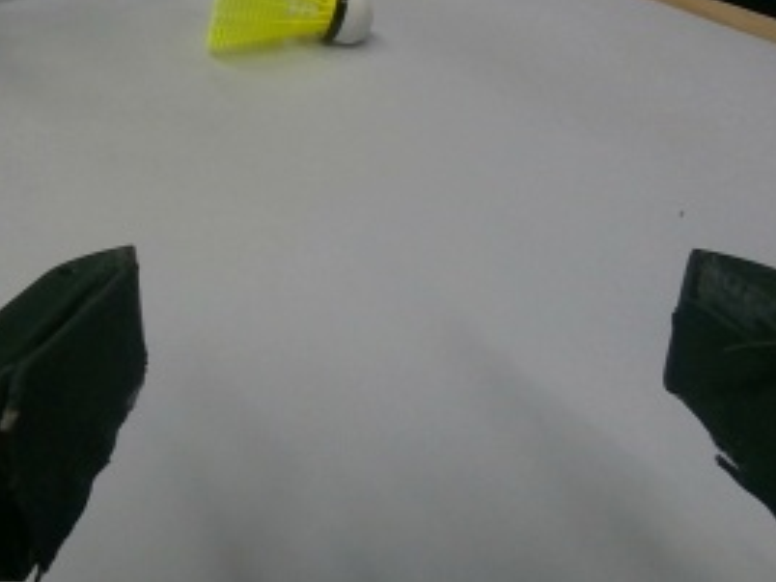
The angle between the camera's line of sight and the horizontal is 47°.
